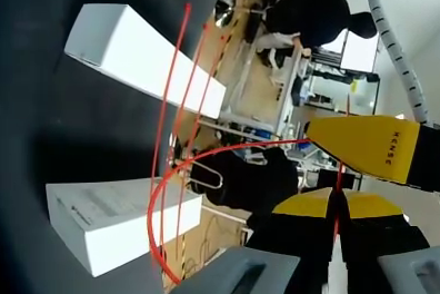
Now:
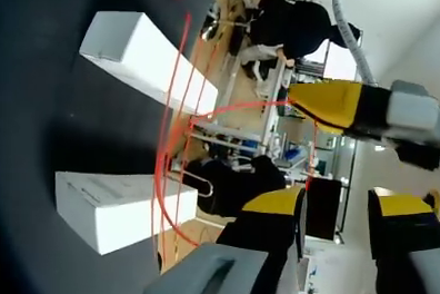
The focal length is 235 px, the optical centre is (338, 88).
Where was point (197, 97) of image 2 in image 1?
[201, 93]
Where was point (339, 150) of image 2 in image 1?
hidden
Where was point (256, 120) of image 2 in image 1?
[271, 106]
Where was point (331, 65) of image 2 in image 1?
[349, 55]
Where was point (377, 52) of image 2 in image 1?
hidden
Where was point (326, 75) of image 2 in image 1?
[343, 65]
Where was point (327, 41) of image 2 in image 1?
[345, 31]
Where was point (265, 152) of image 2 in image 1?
[278, 142]
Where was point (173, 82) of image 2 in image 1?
[170, 81]
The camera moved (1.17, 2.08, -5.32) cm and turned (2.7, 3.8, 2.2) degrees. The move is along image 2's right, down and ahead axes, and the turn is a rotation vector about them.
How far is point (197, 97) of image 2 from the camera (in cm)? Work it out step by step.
Match in image 1: (201, 93)
Lens distortion: too large to triangulate
Depth by eye ≈ 34.9 cm
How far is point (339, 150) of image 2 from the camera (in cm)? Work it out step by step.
Match in image 1: hidden, so can't triangulate
Depth by eye ≈ 577.0 cm
